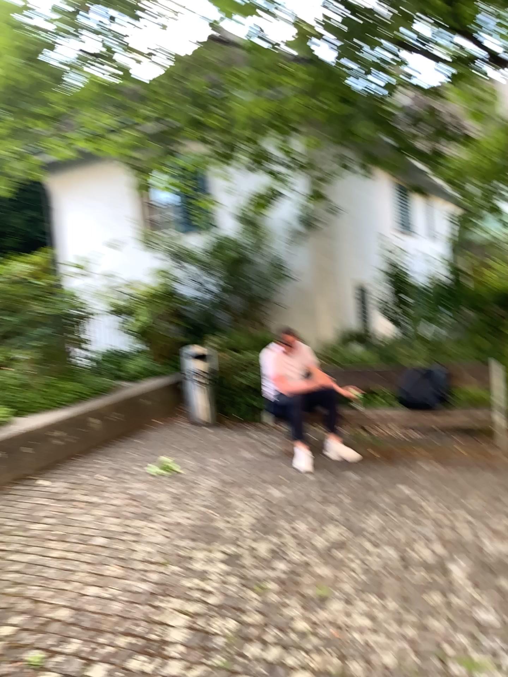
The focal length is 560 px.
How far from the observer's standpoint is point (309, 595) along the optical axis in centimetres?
244

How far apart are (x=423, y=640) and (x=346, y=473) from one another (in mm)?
1879

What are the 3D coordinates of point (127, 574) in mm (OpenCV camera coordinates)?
(-620, 1197, 2773)

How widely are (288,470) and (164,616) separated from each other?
1.87 m

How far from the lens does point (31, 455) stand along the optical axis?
4750mm

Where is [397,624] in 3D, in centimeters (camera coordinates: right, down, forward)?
(56, 114, 219)

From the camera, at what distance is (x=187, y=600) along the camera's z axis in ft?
8.16

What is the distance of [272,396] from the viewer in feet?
15.5

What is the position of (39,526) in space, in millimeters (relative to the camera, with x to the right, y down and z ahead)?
(-1307, 1197, 3449)

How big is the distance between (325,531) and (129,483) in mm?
1653

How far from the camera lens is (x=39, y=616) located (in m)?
2.46

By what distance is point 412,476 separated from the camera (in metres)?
3.79

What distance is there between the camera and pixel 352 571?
261 cm

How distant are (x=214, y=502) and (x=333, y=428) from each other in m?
1.56

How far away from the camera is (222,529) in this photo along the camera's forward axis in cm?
321

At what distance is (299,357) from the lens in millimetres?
4840
